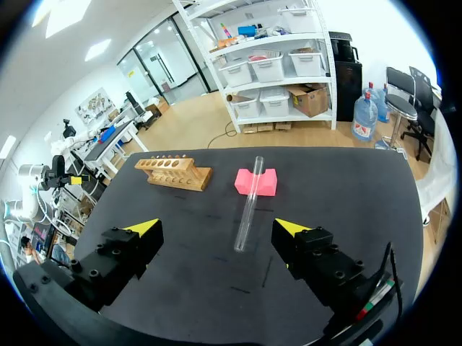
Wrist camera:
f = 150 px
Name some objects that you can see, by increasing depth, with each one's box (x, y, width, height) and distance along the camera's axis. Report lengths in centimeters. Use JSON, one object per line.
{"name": "clear glass test tube", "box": [234, 156, 30, 96], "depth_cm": 27.1}
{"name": "pink foam block", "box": [235, 169, 42, 27], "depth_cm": 28.1}
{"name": "wooden test tube rack", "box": [135, 156, 77, 35], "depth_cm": 36.4}
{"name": "white plastic bin", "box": [289, 48, 35, 28], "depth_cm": 90.0}
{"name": "white plastic bin", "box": [248, 53, 36, 29], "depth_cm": 105.8}
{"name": "white metal shelf", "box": [224, 67, 107, 27], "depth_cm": 108.1}
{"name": "brown cardboard box", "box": [285, 84, 43, 33], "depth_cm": 115.1}
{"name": "white plastic bin", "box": [219, 58, 33, 28], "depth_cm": 122.7}
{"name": "white plastic bin", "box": [260, 86, 29, 31], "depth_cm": 134.1}
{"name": "white metal shelf", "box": [237, 106, 95, 19], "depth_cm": 138.9}
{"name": "white plastic bin", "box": [230, 89, 32, 30], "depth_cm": 153.1}
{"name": "brown cardboard box", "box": [145, 97, 25, 18], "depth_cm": 378.7}

